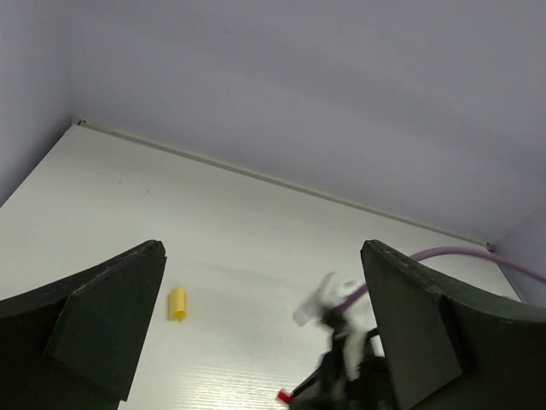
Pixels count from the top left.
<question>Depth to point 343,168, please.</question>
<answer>About 808 millimetres from the camera.</answer>
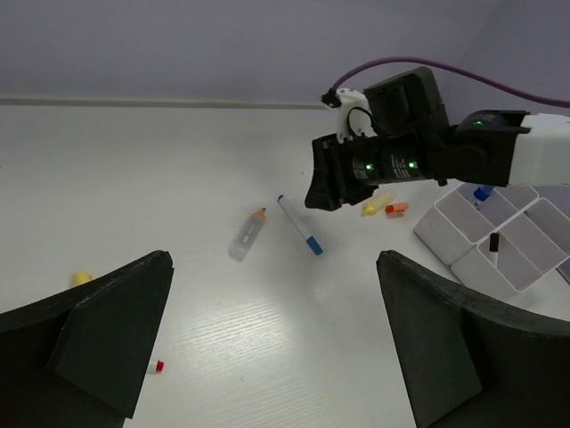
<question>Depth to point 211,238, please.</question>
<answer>About 505 millimetres from the camera.</answer>
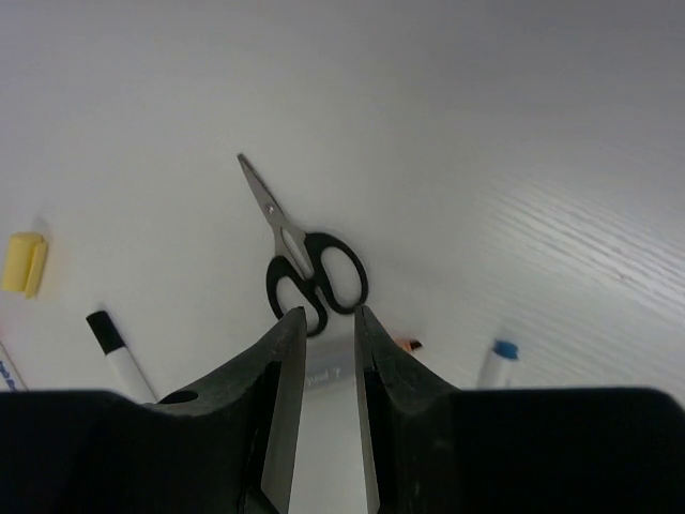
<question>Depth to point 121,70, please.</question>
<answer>About 282 millimetres from the camera.</answer>
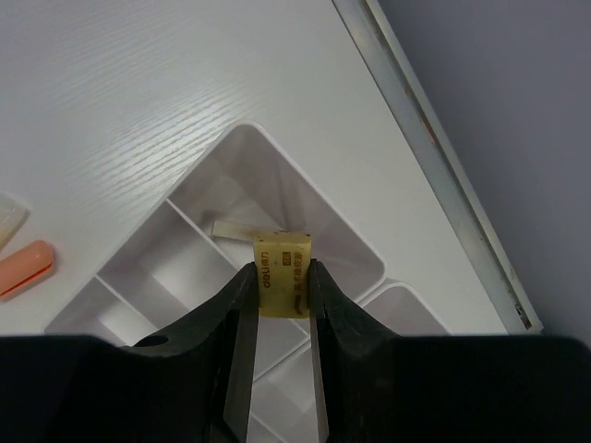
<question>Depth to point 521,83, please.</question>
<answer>About 271 millimetres from the camera.</answer>
